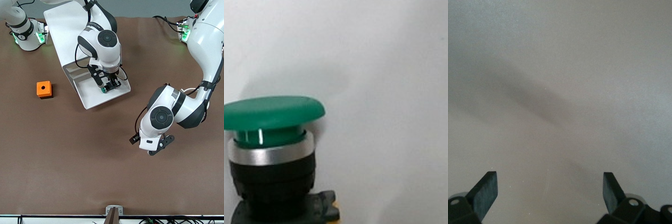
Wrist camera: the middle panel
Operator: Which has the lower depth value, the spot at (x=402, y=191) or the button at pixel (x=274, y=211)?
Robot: the button at pixel (x=274, y=211)
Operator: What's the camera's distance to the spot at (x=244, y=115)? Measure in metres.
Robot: 0.169 metres
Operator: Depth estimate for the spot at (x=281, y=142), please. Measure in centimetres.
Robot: 17.2 centimetres
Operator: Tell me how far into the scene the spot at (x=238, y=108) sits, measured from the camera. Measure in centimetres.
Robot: 17.4 centimetres
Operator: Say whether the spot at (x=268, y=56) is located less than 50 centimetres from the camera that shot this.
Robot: yes
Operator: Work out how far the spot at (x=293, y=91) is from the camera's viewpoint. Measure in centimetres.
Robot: 22.3 centimetres
